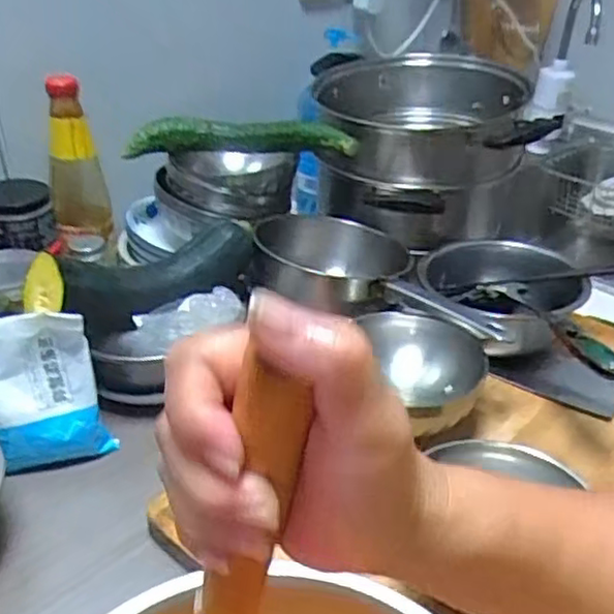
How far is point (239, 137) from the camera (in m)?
0.788
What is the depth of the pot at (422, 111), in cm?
90.4
